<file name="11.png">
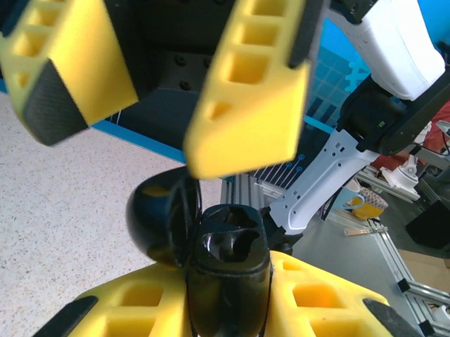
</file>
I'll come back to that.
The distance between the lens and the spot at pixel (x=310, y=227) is 780 mm.
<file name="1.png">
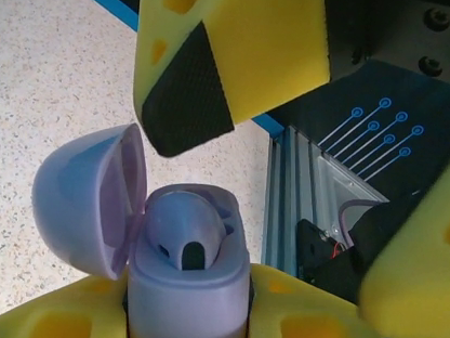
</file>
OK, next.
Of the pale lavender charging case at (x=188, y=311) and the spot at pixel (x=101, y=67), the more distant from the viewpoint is the spot at pixel (x=101, y=67).
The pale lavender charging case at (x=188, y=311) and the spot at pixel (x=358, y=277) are 391 mm apart.
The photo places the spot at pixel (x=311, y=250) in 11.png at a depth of 706 mm.
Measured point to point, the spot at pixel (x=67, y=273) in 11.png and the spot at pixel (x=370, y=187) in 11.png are 1227 mm apart.
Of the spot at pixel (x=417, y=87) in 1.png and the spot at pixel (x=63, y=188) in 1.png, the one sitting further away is the spot at pixel (x=417, y=87) in 1.png.
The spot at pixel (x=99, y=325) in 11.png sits 53 mm from the camera.
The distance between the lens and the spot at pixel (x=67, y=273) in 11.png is 416 mm.
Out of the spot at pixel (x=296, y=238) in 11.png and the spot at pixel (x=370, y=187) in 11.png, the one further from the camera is the spot at pixel (x=370, y=187) in 11.png.
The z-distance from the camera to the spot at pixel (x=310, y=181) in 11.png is 438 mm.
